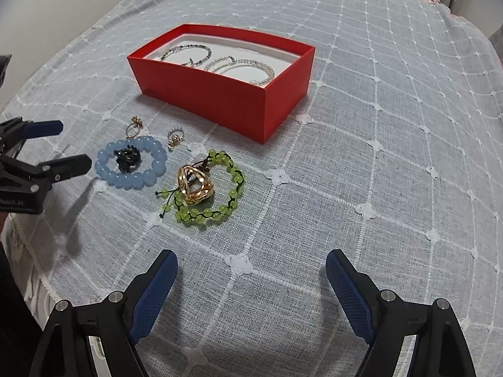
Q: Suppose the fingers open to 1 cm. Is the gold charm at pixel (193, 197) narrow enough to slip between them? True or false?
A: false
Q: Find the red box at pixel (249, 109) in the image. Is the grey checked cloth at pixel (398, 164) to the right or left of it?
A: right
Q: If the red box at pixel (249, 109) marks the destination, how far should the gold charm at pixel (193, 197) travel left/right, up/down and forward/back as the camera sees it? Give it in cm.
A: 3.8 cm right; 6.4 cm up; 0.7 cm forward
